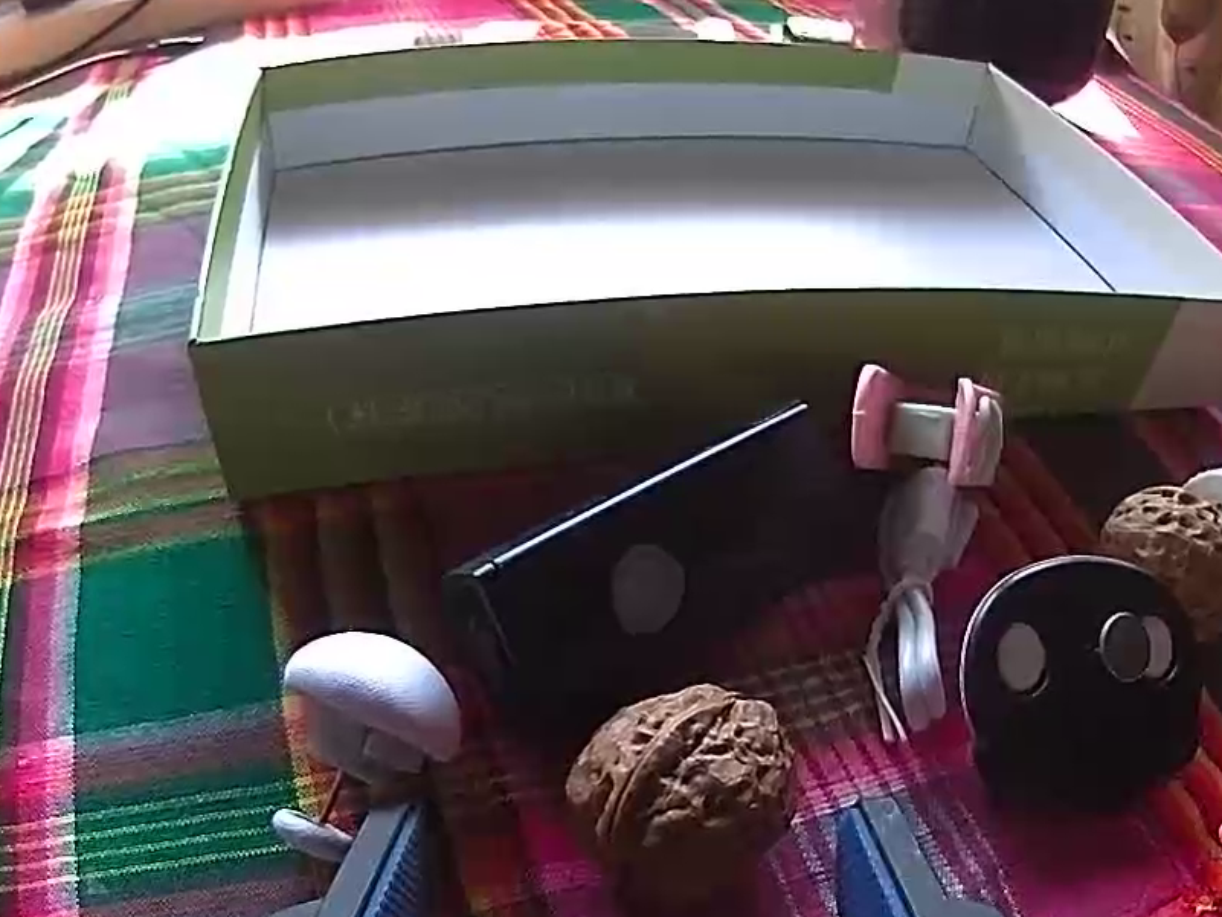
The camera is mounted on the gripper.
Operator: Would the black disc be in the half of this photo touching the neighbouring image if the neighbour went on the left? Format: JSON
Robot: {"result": "no"}
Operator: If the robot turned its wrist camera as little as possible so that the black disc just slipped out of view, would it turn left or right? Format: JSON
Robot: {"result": "left"}
